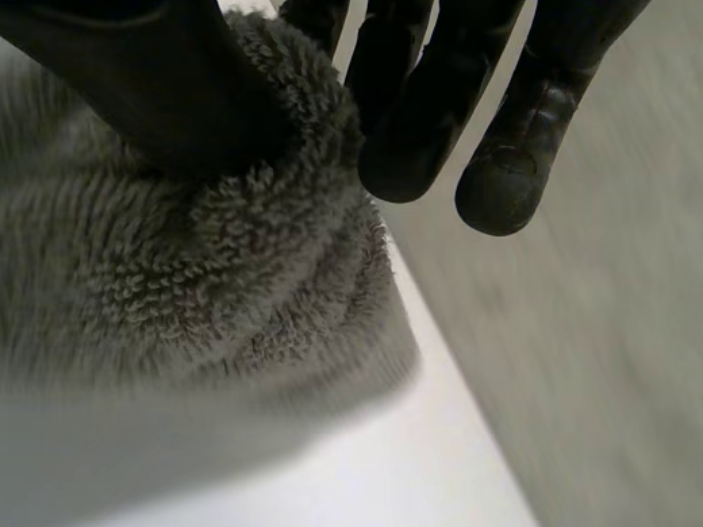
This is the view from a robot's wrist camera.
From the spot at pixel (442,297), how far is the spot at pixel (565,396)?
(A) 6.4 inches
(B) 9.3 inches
(A)

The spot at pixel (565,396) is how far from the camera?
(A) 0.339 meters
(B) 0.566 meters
(B)

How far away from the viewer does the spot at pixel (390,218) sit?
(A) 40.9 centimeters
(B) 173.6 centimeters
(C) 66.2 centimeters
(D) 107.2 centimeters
(C)

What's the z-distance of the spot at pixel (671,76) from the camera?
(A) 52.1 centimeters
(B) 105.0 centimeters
(A)

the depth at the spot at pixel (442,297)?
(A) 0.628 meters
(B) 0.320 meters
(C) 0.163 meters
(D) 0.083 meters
(A)

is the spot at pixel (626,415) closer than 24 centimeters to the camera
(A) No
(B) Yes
(A)

